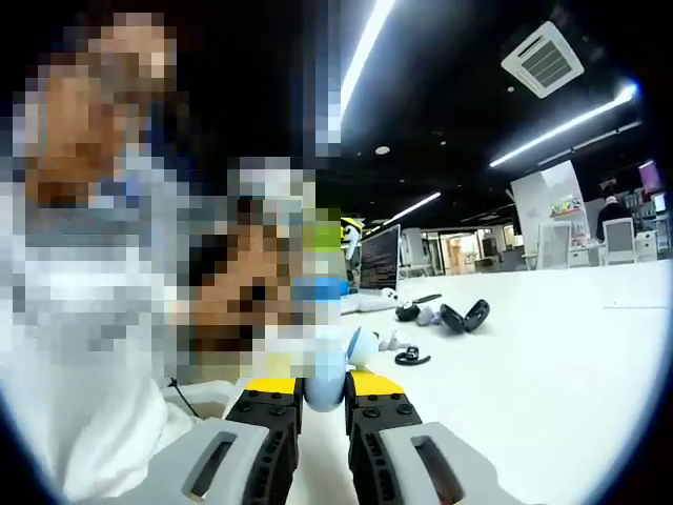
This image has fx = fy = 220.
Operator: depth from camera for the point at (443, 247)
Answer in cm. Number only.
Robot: 488.4
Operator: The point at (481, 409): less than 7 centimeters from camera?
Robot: Nope
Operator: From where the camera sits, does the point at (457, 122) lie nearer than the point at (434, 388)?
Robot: Nope
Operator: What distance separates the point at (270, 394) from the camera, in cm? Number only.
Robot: 7.6
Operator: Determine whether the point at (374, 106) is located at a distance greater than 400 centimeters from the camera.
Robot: Nope
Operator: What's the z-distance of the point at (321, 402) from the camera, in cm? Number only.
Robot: 9.2
